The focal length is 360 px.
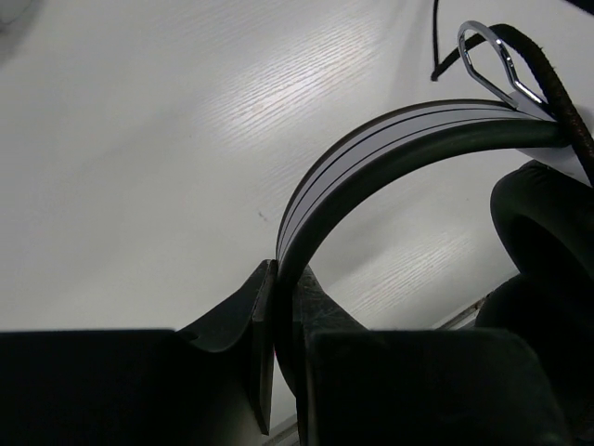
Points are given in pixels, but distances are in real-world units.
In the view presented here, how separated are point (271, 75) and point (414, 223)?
20.5 centimetres

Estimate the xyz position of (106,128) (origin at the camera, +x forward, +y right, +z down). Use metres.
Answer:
(0.333, -0.179, -0.092)

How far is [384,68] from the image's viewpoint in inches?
14.31

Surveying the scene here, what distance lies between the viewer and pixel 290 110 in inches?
13.92

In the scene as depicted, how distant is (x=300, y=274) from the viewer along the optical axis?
0.113m

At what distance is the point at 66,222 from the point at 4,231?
0.176ft

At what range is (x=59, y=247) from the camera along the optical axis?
1.090ft

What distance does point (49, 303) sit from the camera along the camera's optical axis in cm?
33.3

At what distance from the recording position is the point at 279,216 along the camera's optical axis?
0.356m

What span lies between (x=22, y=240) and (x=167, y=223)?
0.130 metres

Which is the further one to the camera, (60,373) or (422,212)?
(422,212)

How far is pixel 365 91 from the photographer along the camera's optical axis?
1.187ft

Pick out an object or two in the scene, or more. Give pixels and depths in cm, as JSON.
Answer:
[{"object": "thin black headband", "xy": [390, 149], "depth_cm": 9.9}]

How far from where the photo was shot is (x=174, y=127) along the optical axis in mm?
341

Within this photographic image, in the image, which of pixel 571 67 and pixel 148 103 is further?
pixel 571 67

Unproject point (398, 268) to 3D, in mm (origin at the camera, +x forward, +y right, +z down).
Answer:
(373, 102, 42)

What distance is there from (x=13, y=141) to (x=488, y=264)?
0.478m

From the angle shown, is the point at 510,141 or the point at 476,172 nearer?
the point at 510,141
